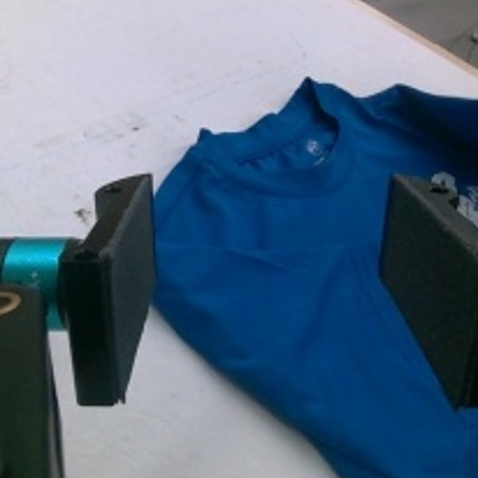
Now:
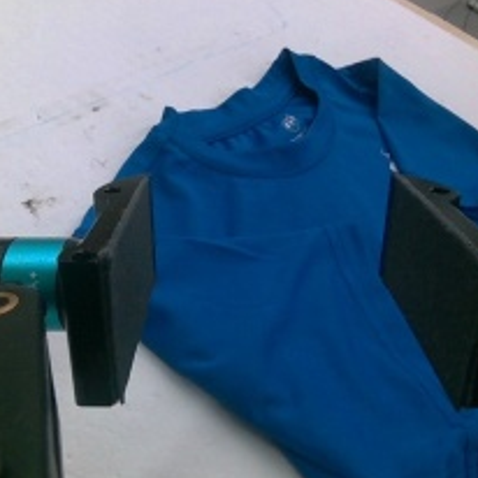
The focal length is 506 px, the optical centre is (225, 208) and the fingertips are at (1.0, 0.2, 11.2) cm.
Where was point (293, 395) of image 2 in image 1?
[323, 393]
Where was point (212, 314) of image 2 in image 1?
[248, 318]
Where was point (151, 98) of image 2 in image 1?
[185, 120]
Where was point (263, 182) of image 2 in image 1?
[290, 200]
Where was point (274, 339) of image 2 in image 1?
[305, 343]
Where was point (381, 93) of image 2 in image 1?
[397, 122]
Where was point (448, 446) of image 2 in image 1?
[465, 445]
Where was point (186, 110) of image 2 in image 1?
[219, 132]
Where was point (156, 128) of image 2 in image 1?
[193, 148]
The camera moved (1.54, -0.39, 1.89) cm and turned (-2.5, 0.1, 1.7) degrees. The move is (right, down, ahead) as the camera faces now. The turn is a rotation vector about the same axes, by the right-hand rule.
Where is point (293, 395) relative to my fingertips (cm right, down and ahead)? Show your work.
Same point in image 1: (323, 393)
Lens distortion: small
With the camera's turn undone = (323, 393) rotated by (2.5, -0.1, -1.7) degrees = (326, 365)
Disparity in x = 326 - 293 = 33 px
Pixels from centre = 326 - 225 = 101 px
Depth = (focal length * move right - pixels from centre * move ahead) / disparity = (506 * 1.54 - 101 * 1.89) / 33 = (779.24 - 190.89) / 33 = 588.35 / 33 = 17.8 cm
Right of the camera = (x - centre x) * depth / focal length = (293 - 225) * 17.8 / 506 = 2.4 cm
Down from the camera = (y - centre y) * depth / focal length = (395 - 208) * 17.8 / 506 = 6.6 cm
From the fingertips = (right, down, depth) - fingertips = (2.4, 6.6, 17.8) - (1.0, 0.2, 11.2) = (1.4, 6.4, 6.6) cm
If I closed now, would that point be between the fingertips? no
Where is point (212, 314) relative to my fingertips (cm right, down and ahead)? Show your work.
Same point in image 1: (248, 318)
Lens distortion: small
With the camera's turn undone = (248, 318) rotated by (2.5, -0.1, -1.7) degrees = (250, 294)
Disparity in x = 250 - 212 = 38 px
Pixels from centre = 250 - 225 = 25 px
Depth = (focal length * move right - pixels from centre * move ahead) / disparity = (506 * 1.54 - 25 * 1.89) / 38 = (779.24 - 47.25) / 38 = 731.99 / 38 = 19.3 cm
Right of the camera = (x - centre x) * depth / focal length = (212 - 225) * 19.3 / 506 = -0.5 cm
Down from the camera = (y - centre y) * depth / focal length = (314 - 208) * 19.3 / 506 = 4.0 cm
From the fingertips = (right, down, depth) - fingertips = (-0.5, 4.0, 19.3) - (1.0, 0.2, 11.2) = (-1.5, 3.8, 8.1) cm
If I closed now, would that point be between the fingertips? no
